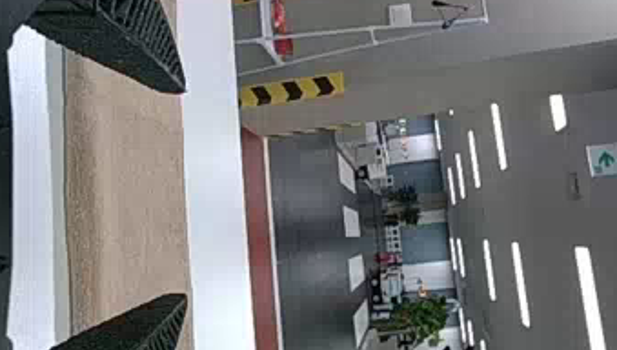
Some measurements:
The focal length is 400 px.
| more distant of the point at (461, 329) / the point at (304, 281) | point at (461, 329) |
| the point at (394, 225) distance from viewpoint (meters) | 11.36 |
| the point at (503, 164) camera distance (meters) | 6.09 |
